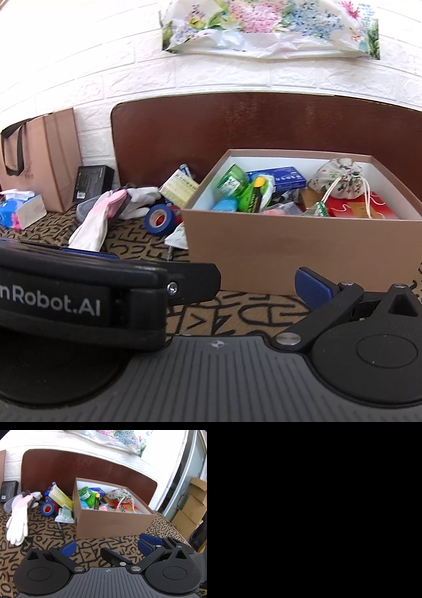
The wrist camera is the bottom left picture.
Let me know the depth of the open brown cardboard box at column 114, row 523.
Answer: 12 in
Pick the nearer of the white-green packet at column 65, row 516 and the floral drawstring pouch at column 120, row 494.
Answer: The white-green packet
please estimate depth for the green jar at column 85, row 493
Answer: 13 in
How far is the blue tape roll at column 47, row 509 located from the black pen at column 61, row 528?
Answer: 5 in
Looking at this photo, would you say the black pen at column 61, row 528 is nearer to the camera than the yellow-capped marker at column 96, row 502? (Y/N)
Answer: Y
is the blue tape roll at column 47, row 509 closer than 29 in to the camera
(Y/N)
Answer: Y
